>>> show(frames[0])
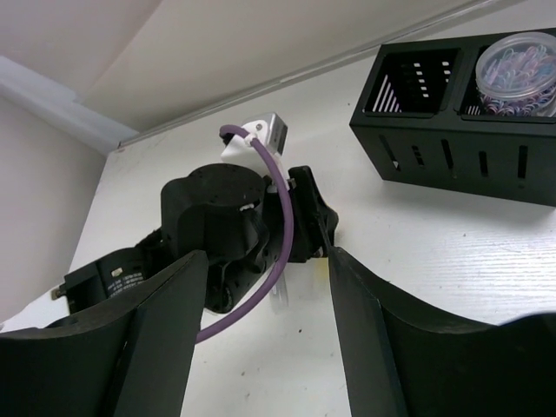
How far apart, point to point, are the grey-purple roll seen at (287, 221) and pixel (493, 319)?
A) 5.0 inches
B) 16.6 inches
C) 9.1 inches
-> C
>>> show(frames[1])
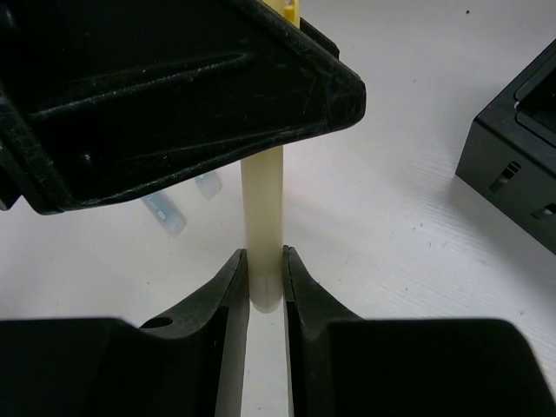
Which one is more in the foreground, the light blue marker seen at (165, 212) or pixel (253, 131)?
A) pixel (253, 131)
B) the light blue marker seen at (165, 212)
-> A
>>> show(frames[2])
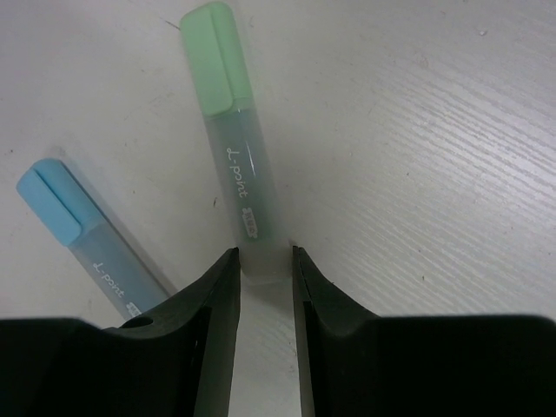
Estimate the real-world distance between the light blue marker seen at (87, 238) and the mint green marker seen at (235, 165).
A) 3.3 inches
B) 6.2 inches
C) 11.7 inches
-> A
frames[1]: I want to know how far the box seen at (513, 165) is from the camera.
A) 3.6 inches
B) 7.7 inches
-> B
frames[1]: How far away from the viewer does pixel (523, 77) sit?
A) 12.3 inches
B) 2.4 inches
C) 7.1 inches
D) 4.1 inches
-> C
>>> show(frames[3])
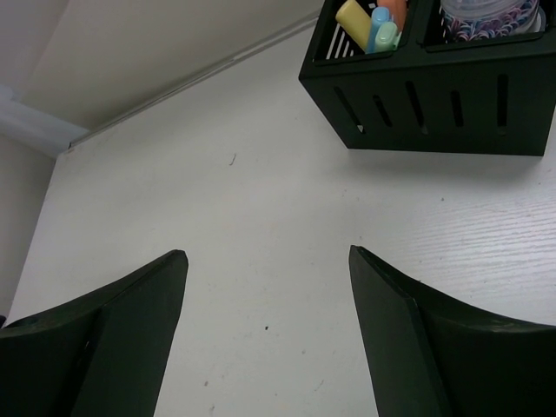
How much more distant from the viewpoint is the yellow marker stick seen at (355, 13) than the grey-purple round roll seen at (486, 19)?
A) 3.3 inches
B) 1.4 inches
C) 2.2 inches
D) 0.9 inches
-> A
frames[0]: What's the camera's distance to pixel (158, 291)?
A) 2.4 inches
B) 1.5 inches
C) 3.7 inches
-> C
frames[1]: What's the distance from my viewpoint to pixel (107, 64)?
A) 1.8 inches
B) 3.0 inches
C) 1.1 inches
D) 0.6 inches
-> B
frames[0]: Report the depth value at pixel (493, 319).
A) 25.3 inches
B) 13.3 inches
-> B
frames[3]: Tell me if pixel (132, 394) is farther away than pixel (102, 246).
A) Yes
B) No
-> B
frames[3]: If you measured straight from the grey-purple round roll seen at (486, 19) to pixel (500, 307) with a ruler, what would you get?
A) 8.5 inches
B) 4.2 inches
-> A
